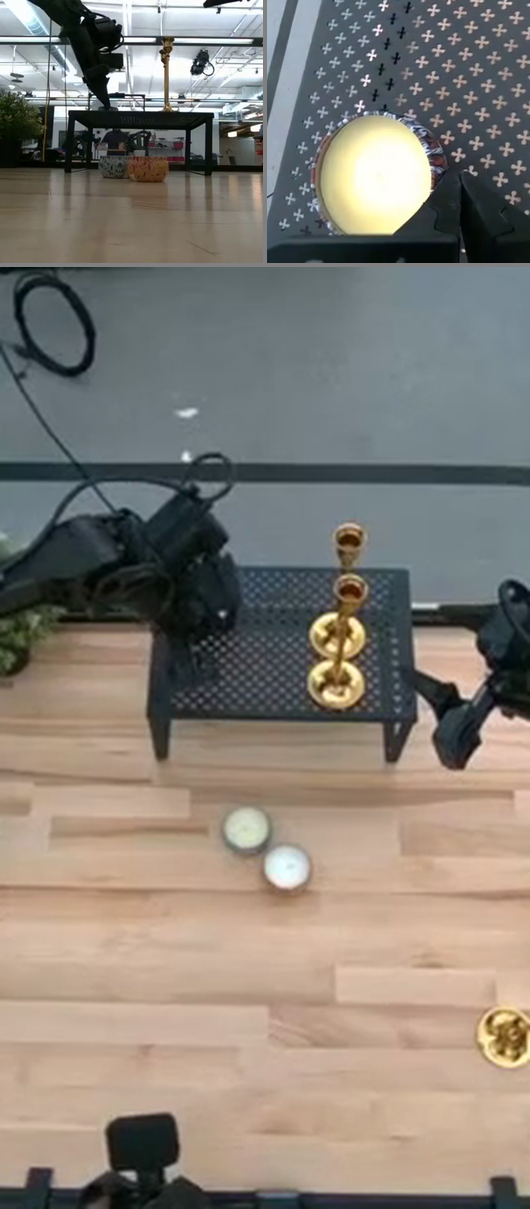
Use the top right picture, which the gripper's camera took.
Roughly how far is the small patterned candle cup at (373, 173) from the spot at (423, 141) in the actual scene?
3 centimeters
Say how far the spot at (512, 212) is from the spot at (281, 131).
149 centimeters
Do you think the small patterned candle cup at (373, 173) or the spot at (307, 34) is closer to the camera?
the small patterned candle cup at (373, 173)
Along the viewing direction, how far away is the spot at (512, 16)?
14 centimeters
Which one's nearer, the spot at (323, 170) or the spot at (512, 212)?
the spot at (512, 212)
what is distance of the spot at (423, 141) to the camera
12 centimeters
